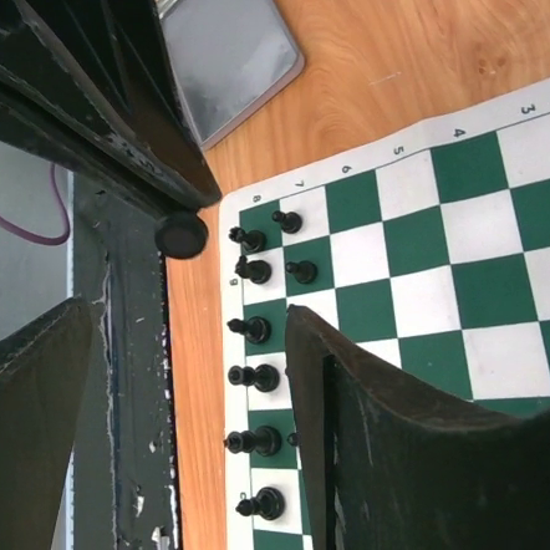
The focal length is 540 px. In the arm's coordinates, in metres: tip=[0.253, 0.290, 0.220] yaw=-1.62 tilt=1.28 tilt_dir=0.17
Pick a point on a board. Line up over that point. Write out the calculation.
Board: at (536, 288)
Going straight down, the gripper lands at: (417, 372)
Gap right in the image ≈ 0.066 m
Gap up in the image ≈ 0.038 m
Image right, in the arm's axes = (cos(yaw), sin(yaw)) = (cos(-1.62), sin(-1.62)) = (-0.049, -0.999)
Image up, in the arm's axes = (-sin(yaw), cos(yaw)) = (0.999, -0.049)
Move = gap right × image right + gap up × image up = 0.066 × (-0.049, -0.999) + 0.038 × (0.999, -0.049) = (0.035, -0.068) m
Target = tip + move = (0.253, 0.290) + (0.035, -0.068) = (0.288, 0.222) m
Length of the move = √(0.035² + (-0.068)²) = 0.076 m
Lined up already (within 0.02 m)? 0.076 ≥ 0.02, so no
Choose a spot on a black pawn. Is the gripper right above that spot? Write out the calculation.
Black pawn: at (302, 269)
Going straight down, the gripper lands at: (417, 372)
Gap right in the image ≈ -0.066 m
Gap up in the image ≈ 0.073 m
Image right, in the arm's axes = (cos(yaw), sin(yaw)) = (cos(-1.62), sin(-1.62)) = (-0.049, -0.999)
Image up, in the arm's axes = (-sin(yaw), cos(yaw)) = (0.999, -0.049)
Move = gap right × image right + gap up × image up = -0.066 × (-0.049, -0.999) + 0.073 × (0.999, -0.049) = (0.076, 0.062) m
Target = tip + move = (0.253, 0.290) + (0.076, 0.062) = (0.329, 0.352) m
Length of the move = √(0.076² + 0.062²) = 0.098 m
Lined up (within 0.02 m)? 0.098 ≥ 0.02, so no
